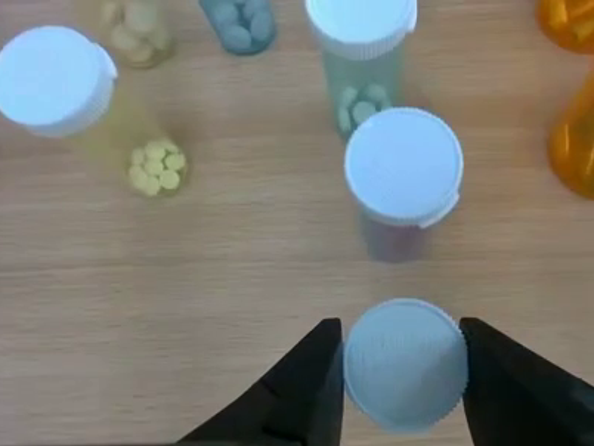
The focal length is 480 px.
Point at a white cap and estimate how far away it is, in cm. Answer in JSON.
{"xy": [52, 79], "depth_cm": 11.3}
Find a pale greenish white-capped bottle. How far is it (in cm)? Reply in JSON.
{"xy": [361, 28], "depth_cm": 11.2}
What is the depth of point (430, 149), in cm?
10.6
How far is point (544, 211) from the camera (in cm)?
16.6
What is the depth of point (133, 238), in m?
0.168
